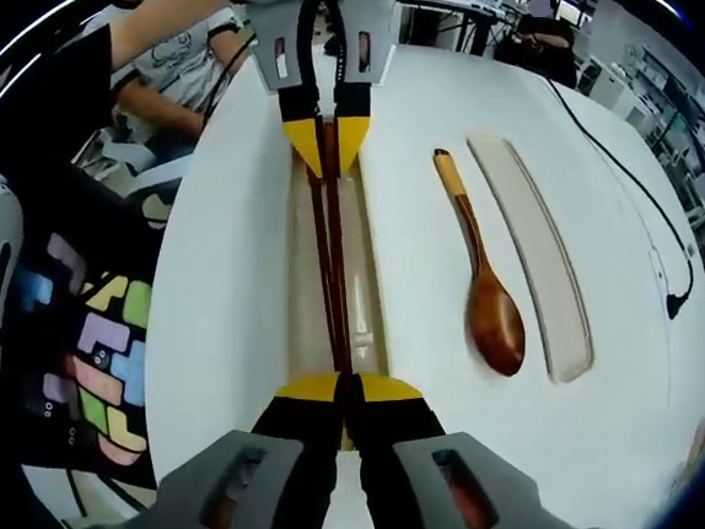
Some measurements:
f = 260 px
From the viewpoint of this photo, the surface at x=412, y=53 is 32.1 cm away.
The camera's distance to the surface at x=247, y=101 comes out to 25.4 cm.
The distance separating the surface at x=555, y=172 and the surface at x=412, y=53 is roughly 30.5 cm.
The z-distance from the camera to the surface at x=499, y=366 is 12.7 cm.
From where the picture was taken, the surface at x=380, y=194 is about 19.1 cm away.
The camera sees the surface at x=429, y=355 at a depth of 14.4 cm.
